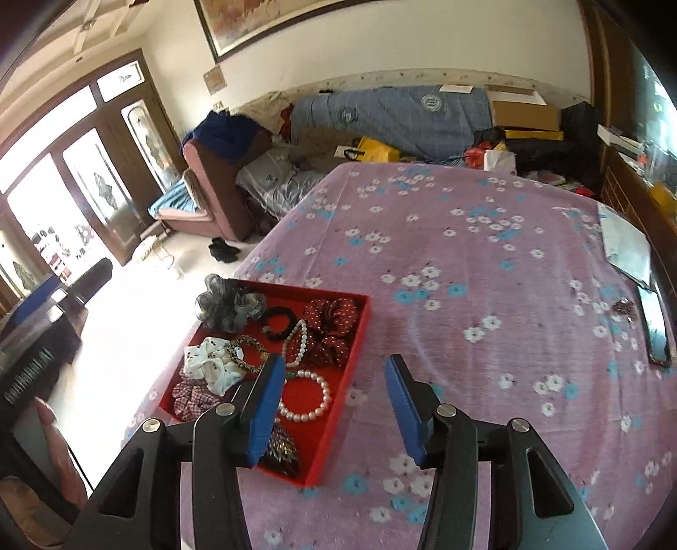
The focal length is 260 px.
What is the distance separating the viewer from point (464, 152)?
1.182 meters

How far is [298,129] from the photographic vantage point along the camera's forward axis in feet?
5.450

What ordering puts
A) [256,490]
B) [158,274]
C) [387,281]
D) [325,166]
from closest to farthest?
[256,490] < [387,281] < [325,166] < [158,274]

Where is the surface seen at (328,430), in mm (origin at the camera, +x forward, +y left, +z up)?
(230, 6, -136)

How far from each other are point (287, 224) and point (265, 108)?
164.0 cm

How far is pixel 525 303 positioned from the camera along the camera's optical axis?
0.291 meters

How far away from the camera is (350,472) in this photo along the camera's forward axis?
220 mm

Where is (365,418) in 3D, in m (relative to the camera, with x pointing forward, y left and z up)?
(0.257, -0.034, -0.136)

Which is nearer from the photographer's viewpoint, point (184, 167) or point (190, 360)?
point (190, 360)

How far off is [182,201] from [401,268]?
239.4 centimetres

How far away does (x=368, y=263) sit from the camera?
409 millimetres

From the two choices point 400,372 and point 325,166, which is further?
point 325,166

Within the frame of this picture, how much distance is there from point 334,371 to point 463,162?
125.5cm

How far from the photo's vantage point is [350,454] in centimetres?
23.3

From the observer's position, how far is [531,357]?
0.244 meters

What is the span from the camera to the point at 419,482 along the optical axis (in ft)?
0.644

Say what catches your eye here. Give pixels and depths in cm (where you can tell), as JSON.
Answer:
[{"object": "tray", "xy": [338, 406], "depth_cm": 25.6}, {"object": "white patterned scrunchie", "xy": [211, 363], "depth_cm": 28.2}, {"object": "phone", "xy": [654, 328]}, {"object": "dark red polka-dot scrunchie", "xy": [334, 325], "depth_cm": 31.5}, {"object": "pink checked scrunchie", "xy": [193, 398], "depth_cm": 27.3}, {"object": "black hair tie", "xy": [279, 323]}]

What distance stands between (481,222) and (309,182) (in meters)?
1.219
